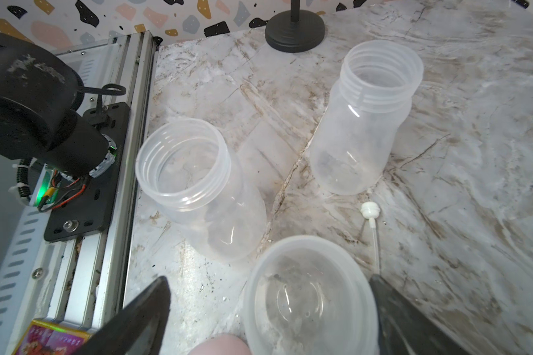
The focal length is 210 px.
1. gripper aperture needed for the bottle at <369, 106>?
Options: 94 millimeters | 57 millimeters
57 millimeters
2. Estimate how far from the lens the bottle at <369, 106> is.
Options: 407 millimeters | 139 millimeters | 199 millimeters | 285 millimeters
139 millimeters
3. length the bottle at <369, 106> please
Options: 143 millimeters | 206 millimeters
143 millimeters
